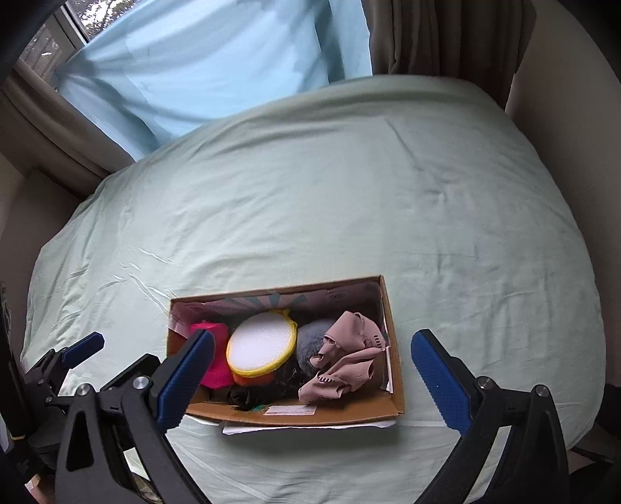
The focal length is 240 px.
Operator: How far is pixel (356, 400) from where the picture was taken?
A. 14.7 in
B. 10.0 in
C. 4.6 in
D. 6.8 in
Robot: B. 10.0 in
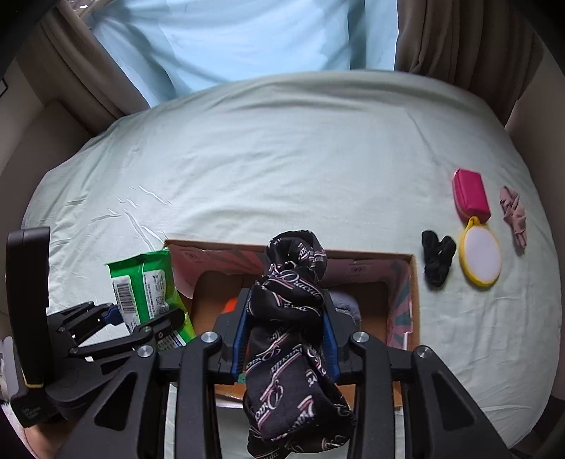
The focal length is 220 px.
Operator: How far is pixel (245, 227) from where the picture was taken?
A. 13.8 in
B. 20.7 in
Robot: A. 13.8 in
